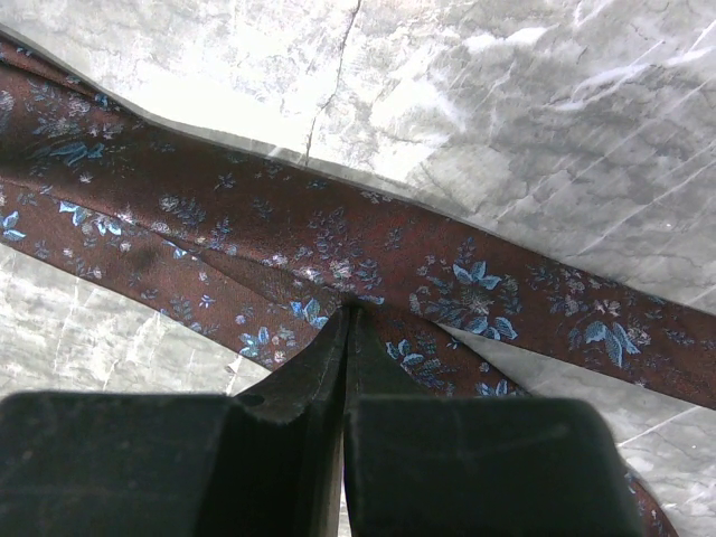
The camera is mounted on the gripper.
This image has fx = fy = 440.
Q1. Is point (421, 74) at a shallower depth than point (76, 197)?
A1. yes

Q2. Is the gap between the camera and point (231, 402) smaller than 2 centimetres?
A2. no

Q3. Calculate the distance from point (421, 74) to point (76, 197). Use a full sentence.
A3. The 3D distance between point (421, 74) and point (76, 197) comes to 11.1 centimetres.

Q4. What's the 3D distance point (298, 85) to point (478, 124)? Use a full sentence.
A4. The vector from point (298, 85) to point (478, 124) has a length of 5.0 centimetres.

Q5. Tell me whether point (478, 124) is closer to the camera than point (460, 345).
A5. yes

